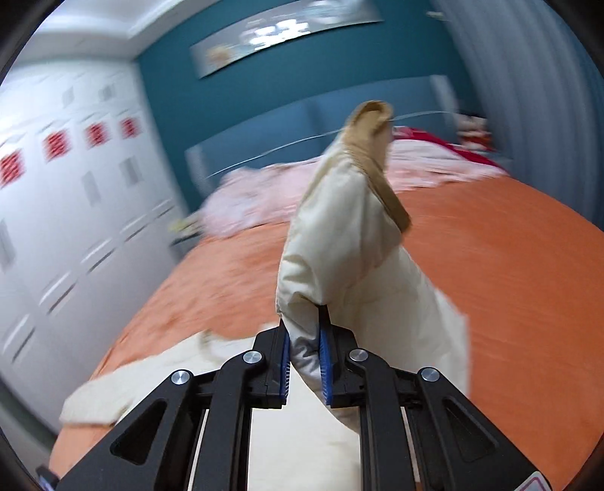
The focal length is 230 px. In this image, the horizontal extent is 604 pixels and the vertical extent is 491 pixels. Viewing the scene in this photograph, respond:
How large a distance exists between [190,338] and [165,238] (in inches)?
58.18

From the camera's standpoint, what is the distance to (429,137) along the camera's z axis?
1.05 meters

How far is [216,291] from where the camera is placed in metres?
0.71

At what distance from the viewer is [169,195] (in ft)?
5.80

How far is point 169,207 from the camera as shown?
1739 mm

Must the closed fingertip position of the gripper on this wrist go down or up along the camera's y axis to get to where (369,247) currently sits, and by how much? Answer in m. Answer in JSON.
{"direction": "up", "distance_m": 0.039}

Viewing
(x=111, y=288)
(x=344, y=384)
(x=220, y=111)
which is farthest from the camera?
(x=220, y=111)

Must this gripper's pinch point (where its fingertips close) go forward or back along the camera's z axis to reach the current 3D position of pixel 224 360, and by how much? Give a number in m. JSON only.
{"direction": "forward", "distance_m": 0.280}

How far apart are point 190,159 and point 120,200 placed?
0.62 metres

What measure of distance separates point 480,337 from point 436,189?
2.490ft

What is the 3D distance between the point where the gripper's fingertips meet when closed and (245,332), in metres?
0.41

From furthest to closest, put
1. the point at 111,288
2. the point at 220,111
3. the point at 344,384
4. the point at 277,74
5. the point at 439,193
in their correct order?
the point at 220,111, the point at 277,74, the point at 111,288, the point at 439,193, the point at 344,384

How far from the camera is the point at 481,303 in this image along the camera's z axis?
33.2 centimetres

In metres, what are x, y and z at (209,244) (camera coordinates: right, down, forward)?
(-0.500, -0.047, 1.172)

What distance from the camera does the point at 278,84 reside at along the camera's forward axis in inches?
50.40

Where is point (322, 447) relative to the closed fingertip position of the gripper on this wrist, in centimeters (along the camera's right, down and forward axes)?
(2.2, 19.6, 7.7)

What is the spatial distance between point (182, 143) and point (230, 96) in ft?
1.84

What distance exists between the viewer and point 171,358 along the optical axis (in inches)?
17.10

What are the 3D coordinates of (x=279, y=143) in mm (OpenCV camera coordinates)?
(-153, -710, 1384)

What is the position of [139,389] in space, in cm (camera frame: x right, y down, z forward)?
(-36.7, 30.4, 35.4)

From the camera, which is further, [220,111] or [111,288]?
[220,111]

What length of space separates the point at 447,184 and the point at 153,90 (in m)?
2.32

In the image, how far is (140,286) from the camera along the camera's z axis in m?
1.31

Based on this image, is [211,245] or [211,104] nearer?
[211,245]

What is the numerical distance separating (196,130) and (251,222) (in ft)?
3.41

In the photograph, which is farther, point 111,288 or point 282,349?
point 111,288

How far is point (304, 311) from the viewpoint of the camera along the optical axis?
9.3cm
